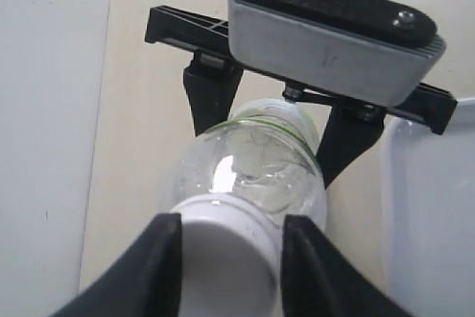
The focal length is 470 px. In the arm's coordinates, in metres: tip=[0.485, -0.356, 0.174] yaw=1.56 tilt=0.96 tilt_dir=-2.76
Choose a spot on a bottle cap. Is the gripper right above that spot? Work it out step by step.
Bottle cap: pixel (219, 300)
Going straight down, the gripper lands at: (238, 249)
Gap right in the image ~ -0.002 m
Gap up in the image ~ -0.013 m
Image right, in the arm's axes = (cos(yaw), sin(yaw)) = (cos(1.56), sin(1.56)) = (0.011, 1.000)
Image up, in the arm's axes = (-sin(yaw), cos(yaw)) = (-1.000, 0.011)
Move = gap right * image right + gap up * image up = -0.002 * (0.011, 1.000) + (-0.013) * (-1.000, 0.011) = (0.013, -0.002) m
Goal = tip + move = (0.485, -0.356) + (0.013, -0.002) = (0.498, -0.358) m
Distance to move = sqrt(0.013**2 + (-0.002)**2) = 0.013 m
Lined up (within 0.02 m)? 0.013 < 0.02, so yes
